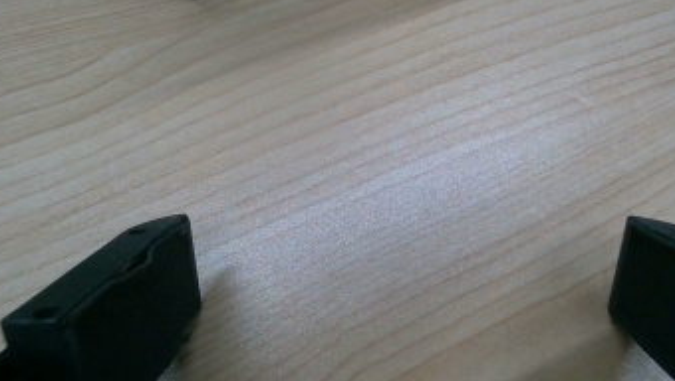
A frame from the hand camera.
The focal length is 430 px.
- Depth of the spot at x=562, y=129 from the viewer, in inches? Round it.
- Looks like 5 in.
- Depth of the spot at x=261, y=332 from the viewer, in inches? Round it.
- Looks like 4 in.
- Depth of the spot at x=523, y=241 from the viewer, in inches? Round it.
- Looks like 4 in.
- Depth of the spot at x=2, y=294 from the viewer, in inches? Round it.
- Looks like 4 in.
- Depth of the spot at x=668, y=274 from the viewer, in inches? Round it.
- Looks like 3 in.
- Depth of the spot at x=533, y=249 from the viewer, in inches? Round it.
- Looks like 4 in.
